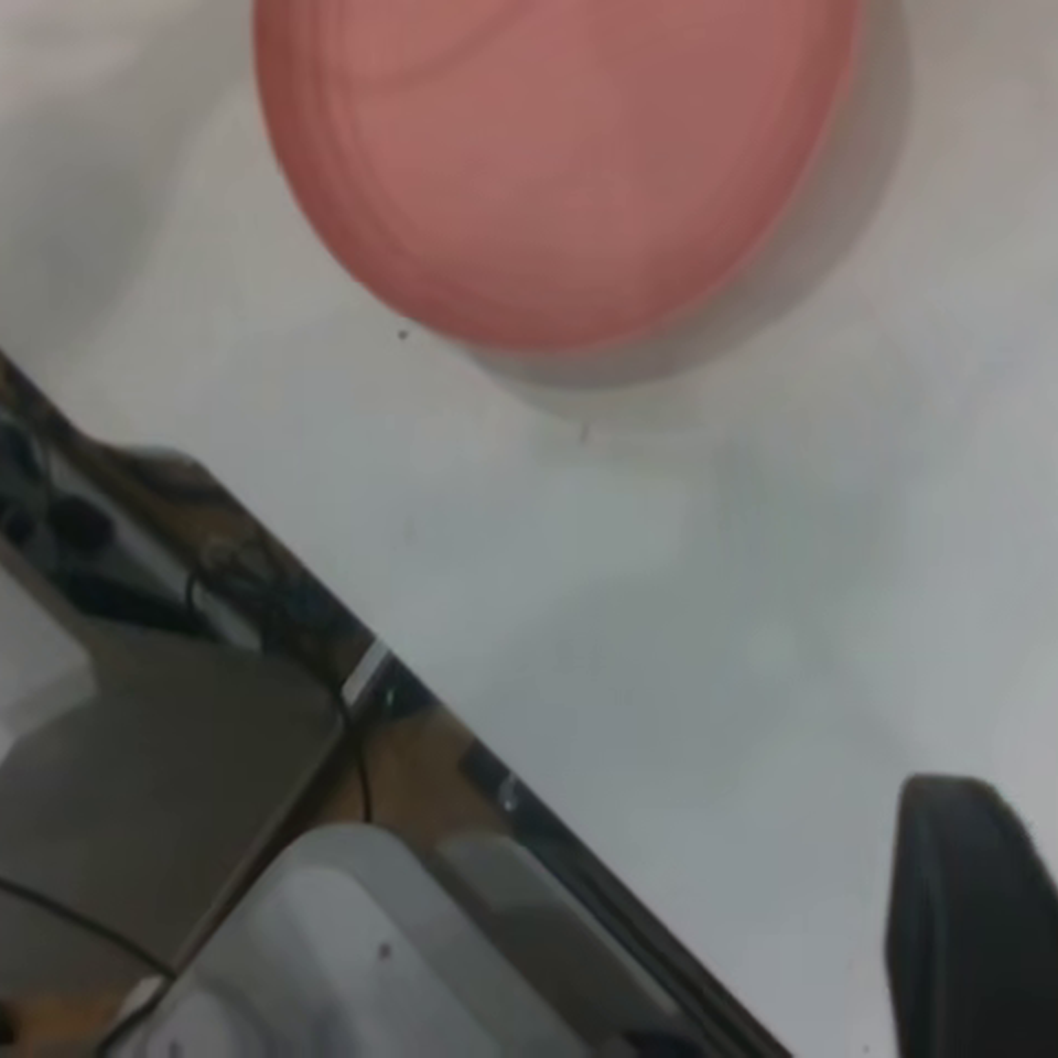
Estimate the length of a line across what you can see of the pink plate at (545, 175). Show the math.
Physical size ≈ 17.5 cm
Edge pixels: (287, 175), (801, 175)
Apparent size = 801 - 287 = 514 px
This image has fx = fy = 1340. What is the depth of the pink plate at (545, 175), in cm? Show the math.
Depth = focal length × physical size / apparent size = 1340 × 17.5 / 514 = 45.6 cm
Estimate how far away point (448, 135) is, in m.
0.48
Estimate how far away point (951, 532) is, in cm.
39.5
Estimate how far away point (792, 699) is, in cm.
40.4
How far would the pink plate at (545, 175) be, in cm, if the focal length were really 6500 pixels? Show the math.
Depth = focal length × physical size / apparent size = 6500 × 17.5 / 514 = 221.3 cm
